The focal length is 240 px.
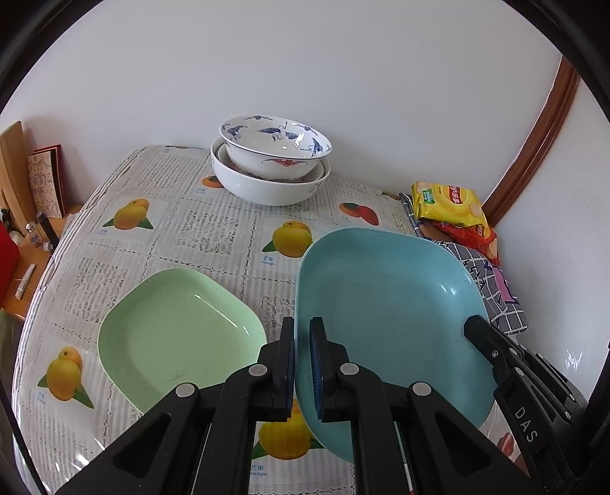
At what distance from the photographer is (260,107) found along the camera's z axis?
0.374 m

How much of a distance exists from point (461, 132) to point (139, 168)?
0.710 m

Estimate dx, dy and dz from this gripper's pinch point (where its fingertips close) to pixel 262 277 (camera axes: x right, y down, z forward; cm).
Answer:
(-4.6, -2.0, 15.0)

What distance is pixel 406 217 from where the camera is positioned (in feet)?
1.565

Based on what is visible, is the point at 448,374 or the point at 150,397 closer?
the point at 448,374

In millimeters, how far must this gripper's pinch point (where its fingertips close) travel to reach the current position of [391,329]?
63

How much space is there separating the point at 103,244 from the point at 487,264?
0.683 metres

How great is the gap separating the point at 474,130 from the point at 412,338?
582 millimetres

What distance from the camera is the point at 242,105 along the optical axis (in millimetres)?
367

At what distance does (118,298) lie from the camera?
0.202 m

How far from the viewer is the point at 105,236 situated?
23.9 centimetres

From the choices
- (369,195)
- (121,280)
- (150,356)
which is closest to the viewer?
(150,356)

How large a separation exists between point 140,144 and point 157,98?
4.63 inches

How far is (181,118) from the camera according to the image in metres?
0.365

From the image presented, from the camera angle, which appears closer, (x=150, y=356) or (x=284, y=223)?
(x=150, y=356)

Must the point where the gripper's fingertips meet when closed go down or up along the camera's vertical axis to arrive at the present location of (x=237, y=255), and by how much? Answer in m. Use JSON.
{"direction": "up", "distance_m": 0.047}

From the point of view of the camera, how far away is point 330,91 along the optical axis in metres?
0.357

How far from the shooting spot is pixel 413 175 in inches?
19.93

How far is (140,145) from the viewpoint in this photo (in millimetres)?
385

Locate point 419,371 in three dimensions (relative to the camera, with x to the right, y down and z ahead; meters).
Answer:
(0.080, 0.072, 0.133)

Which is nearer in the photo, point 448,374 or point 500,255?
point 448,374

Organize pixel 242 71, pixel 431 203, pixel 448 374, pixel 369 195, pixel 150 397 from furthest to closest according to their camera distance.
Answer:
pixel 369 195 > pixel 431 203 > pixel 242 71 > pixel 150 397 > pixel 448 374

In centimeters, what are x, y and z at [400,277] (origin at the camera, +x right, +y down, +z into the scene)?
(7.5, 0.9, 16.5)

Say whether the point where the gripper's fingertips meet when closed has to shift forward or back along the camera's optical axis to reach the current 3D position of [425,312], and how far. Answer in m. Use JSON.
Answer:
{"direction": "forward", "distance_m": 0.025}

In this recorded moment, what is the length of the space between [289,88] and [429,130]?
0.324 metres

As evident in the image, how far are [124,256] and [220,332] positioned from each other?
164 millimetres

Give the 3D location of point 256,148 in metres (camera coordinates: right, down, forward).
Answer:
(-0.081, -0.213, 0.386)
